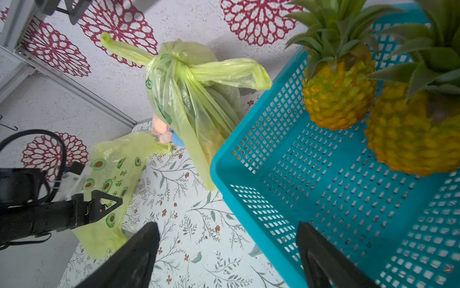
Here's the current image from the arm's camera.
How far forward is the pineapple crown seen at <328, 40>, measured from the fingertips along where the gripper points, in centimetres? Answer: 15.5 centimetres or so.
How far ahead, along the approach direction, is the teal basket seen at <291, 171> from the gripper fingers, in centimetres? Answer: 18.8 centimetres more.
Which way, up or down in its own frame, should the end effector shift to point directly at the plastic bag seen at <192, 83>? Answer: It's up in the gripper's frame.
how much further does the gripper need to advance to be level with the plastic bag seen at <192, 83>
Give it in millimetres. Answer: 195 millimetres in the pointing direction.
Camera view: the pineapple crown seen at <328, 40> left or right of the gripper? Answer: I'm going with right.
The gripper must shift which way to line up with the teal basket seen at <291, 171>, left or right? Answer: Right, that's it.
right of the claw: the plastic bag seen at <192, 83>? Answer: No.
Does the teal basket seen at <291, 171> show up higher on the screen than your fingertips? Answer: Yes.
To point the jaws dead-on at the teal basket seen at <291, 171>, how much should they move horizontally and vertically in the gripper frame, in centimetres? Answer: Move 11.8 centimetres to the right and 9.6 centimetres down.
